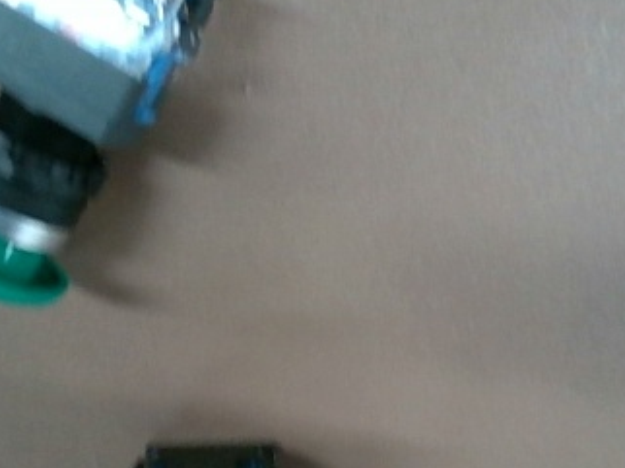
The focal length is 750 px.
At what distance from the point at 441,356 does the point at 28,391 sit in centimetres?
10.1

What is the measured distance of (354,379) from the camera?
177mm

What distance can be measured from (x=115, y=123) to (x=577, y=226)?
10.1 centimetres

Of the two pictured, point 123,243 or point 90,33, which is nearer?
point 90,33

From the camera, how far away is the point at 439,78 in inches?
6.47

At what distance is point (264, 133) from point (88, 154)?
0.128 feet

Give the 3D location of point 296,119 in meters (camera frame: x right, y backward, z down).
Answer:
(-0.004, -0.167, -0.025)

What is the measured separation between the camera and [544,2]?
0.528ft

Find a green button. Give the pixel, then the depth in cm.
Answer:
(59, 119), 14.2 cm

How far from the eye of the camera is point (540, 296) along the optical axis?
6.76 inches

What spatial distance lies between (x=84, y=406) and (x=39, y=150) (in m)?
0.069

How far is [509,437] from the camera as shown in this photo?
0.583 ft

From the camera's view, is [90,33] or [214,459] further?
[214,459]

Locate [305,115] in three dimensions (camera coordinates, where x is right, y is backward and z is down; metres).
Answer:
(-0.002, -0.167, -0.026)

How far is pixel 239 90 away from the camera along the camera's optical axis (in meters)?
0.166

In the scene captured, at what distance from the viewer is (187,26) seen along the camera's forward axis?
144 mm

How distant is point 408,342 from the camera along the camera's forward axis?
0.175 meters
